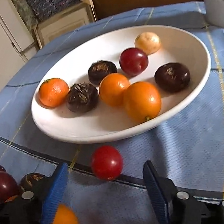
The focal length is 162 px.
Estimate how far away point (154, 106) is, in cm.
13.6
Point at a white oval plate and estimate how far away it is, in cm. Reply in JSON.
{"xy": [191, 96], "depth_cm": 11.9}
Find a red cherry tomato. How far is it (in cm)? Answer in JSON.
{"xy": [107, 162], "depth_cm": 12.9}
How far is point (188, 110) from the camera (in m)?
0.155
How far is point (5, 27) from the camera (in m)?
1.036
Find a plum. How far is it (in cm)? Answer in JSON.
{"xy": [3, 186], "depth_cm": 14.6}
